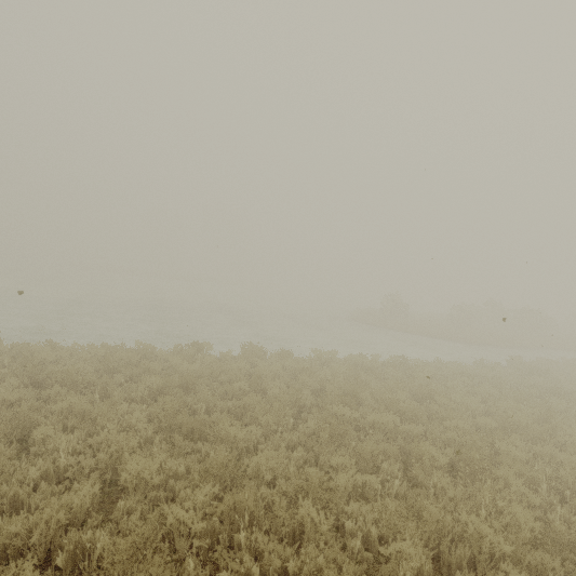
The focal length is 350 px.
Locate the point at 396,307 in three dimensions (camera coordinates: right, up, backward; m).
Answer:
(10.21, -1.92, -32.16)

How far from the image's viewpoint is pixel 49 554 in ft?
13.5

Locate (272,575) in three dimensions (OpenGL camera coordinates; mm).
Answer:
(-171, -3342, -3930)

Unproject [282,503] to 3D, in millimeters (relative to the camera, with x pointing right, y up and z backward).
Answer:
(-67, -2922, -4610)

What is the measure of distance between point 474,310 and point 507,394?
28.1 metres

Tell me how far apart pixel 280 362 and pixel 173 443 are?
579 cm

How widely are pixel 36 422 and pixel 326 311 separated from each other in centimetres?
3115

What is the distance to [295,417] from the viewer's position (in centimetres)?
868

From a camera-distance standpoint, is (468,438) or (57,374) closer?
(468,438)

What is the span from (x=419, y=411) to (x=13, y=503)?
8.08 meters

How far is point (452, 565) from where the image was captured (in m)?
4.24

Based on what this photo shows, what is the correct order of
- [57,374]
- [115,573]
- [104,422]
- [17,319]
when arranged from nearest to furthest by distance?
[115,573] < [104,422] < [57,374] < [17,319]

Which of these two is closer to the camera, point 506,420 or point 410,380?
point 506,420

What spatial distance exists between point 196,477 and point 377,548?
2.66m

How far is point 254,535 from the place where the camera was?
4184mm

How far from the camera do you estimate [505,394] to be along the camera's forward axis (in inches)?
461

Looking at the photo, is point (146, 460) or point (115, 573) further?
point (146, 460)

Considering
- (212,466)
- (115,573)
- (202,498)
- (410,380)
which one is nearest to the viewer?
(115,573)

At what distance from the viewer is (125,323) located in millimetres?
18699

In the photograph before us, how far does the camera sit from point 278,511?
178 inches

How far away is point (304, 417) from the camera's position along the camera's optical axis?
844 cm
